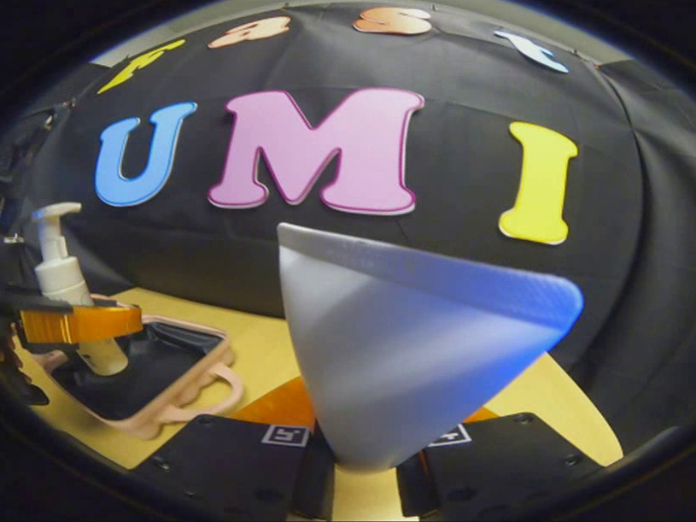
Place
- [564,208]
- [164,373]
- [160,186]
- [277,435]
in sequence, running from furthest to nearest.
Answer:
[160,186], [564,208], [164,373], [277,435]

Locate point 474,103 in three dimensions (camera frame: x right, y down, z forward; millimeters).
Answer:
(231, -351, 346)

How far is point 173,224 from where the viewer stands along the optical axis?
1.656ft

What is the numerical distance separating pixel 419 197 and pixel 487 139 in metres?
0.196

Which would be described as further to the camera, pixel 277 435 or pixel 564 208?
pixel 564 208

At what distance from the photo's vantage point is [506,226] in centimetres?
41.4

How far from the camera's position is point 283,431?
65mm

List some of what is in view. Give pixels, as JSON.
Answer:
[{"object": "pump bottle", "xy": [61, 282]}, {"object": "open suitcase", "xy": [155, 380]}, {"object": "white tube", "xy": [403, 346]}]

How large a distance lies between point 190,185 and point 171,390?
463 millimetres

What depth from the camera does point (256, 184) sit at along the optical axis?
0.448 meters

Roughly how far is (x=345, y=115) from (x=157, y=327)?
55.0cm

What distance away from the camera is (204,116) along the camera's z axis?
0.412 meters

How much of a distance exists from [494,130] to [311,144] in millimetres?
343

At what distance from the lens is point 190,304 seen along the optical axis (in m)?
0.559

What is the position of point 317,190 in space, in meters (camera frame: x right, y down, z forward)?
(-0.055, -0.142, 0.444)

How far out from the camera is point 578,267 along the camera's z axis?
1.340 ft

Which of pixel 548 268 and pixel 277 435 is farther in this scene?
pixel 548 268

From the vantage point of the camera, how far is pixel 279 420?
7.6 cm
